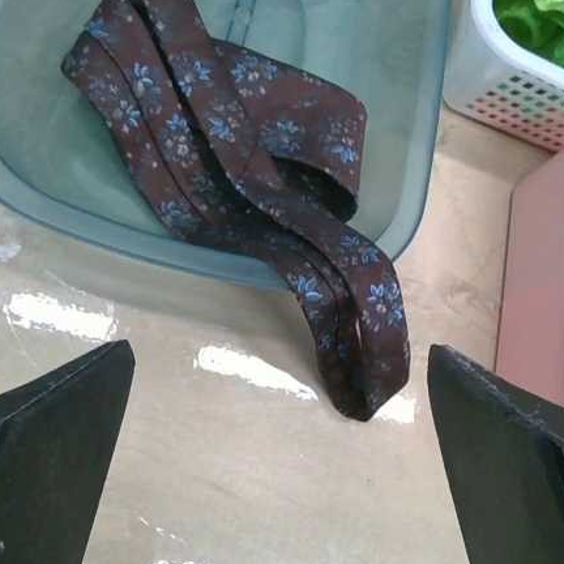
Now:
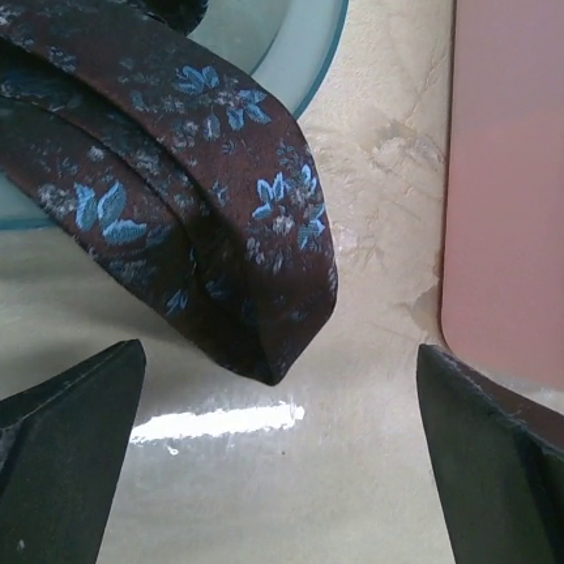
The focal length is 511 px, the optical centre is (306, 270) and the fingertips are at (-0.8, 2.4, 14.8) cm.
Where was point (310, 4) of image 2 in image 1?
[404, 214]
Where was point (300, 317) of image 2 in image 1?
[386, 369]
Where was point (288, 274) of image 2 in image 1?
[381, 335]
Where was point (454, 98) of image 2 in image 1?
[507, 271]
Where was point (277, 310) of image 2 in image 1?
[373, 355]
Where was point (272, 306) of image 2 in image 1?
[371, 351]
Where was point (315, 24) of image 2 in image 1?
[406, 223]
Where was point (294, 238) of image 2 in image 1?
[386, 317]
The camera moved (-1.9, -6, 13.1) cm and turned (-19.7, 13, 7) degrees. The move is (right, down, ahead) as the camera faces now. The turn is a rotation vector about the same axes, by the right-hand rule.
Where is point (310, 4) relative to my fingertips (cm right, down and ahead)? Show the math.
In image 1: (404, 214)
Lens distortion: small
Corrected for the turn = (404, 214) rotated by (19.7, -13, -7) degrees = (270, 18)
Parallax in x = 270 − 310 = -40 px
Pixels from centre = 270 − 306 = -36 px
Depth = (focal length × move right − pixels from centre × move ahead) / parallax = (511 × (-1.9) − (-36) × 13.1) / (-40) = (-970.9 − (-471.6)) / (-40) = -499.3 / (-40) = 12.5 cm
Right of the camera = (x − centre x) × depth / focal length = (310 − 306) × 12.5 / 511 = 0.1 cm
Down from the camera = (y − centre y) × depth / focal length = (4 − 270) × 12.5 / 511 = -6.5 cm
Offset = (right, down, depth) − fingertips = (0.1, -6.5, 12.5) − (-0.8, 2.4, 14.8) = (0.9, -8.9, -2.3) cm
If I closed now, would that point be between the fingertips? no
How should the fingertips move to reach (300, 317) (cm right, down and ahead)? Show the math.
In image 1: (386, 369)
Lens distortion: small
Corrected for the turn = (386, 369) rotated by (19.7, -13, -7) degrees = (269, 188)
Parallax in y = 188 − 317 = -129 px
Pixels from centre = 188 − 270 = -82 px
Depth = (focal length × move down − pixels from centre × move ahead) / parallax = (511 × (-6) − (-82) × 13.1) / (-129) = (-3066 − (-1074.2)) / (-129) = -1991.8 / (-129) = 15.4 cm
Right of the camera = (x − centre x) × depth / focal length = (300 − 306) × 15.4 / 511 = -0.2 cm
Down from the camera = (y − centre y) × depth / focal length = (317 − 270) × 15.4 / 511 = 1.4 cm
Offset = (right, down, depth) − fingertips = (-0.2, 1.4, 15.4) − (-0.8, 2.4, 14.8) = (0.6, -1.0, 0.6) cm
If I closed now, would that point be between the fingertips? maybe
